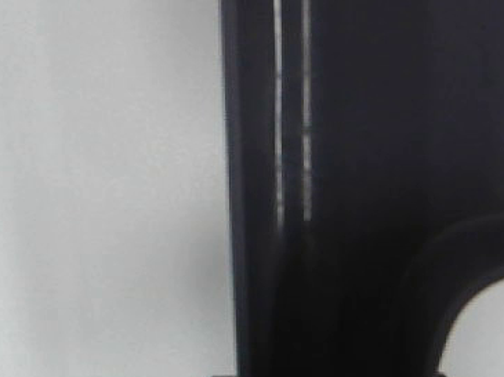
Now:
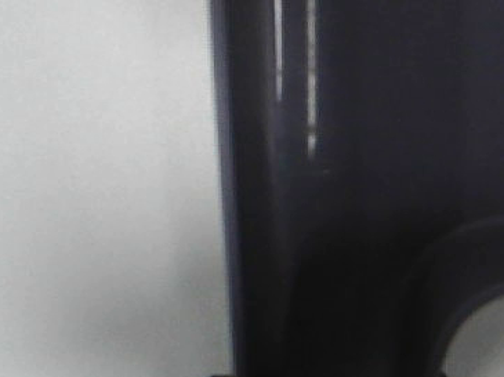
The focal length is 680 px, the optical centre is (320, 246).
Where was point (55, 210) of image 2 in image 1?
[138, 257]
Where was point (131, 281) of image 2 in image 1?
[184, 306]
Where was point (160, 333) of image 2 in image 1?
[201, 345]
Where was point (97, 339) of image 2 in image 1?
[155, 349]
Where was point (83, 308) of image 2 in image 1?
[148, 326]
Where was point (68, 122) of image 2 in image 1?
[154, 198]
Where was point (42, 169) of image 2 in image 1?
[132, 229]
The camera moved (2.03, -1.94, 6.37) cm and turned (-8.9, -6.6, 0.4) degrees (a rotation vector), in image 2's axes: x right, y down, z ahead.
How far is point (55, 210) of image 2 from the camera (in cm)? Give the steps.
Match in image 1: (138, 257)
Lens distortion: small
Without the rotation = (138, 257) rotated by (8.9, 6.6, -0.4) degrees = (218, 153)
Disparity in x = 218 - 55 = 163 px
Pixels from centre = 218 - 320 = -102 px
Depth = (focal length · move right - pixels from centre · move ahead) / disparity = (680 · 2.03 - (-102) · 6.37) / 163 = (1380.4 - (-649.74)) / 163 = 2030.14 / 163 = 12.5 cm
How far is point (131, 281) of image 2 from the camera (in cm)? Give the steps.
Match in image 1: (184, 306)
Lens distortion: small
Without the rotation = (184, 306) rotated by (8.9, 6.6, -0.4) degrees = (264, 201)
Disparity in x = 264 - 131 = 133 px
Pixels from centre = 264 - 320 = -56 px
Depth = (focal length · move right - pixels from centre · move ahead) / disparity = (680 · 2.03 - (-56) · 6.37) / 133 = (1380.4 - (-356.72)) / 133 = 1737.12 / 133 = 13.1 cm
